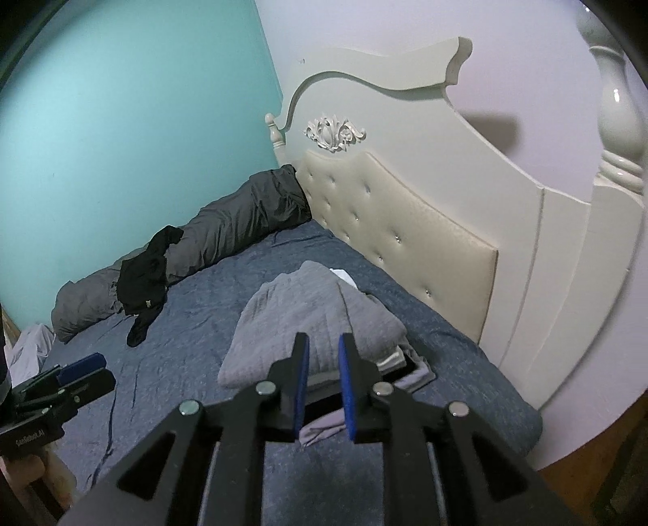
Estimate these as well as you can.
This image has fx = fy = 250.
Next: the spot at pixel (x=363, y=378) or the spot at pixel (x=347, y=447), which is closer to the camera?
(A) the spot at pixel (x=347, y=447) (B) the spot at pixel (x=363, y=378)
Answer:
(B)
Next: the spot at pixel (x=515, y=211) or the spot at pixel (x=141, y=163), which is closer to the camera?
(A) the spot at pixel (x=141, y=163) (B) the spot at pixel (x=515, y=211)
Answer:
(B)
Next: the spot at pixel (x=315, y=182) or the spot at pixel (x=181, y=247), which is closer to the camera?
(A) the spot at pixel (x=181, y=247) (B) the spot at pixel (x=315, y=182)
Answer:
(B)
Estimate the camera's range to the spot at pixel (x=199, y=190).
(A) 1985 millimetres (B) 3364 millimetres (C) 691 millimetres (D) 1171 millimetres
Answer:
(D)
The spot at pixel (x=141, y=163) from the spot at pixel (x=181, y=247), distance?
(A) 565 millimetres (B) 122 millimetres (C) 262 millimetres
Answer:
(A)
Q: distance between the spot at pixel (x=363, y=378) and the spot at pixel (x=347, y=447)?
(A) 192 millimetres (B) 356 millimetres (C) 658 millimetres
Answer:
(B)
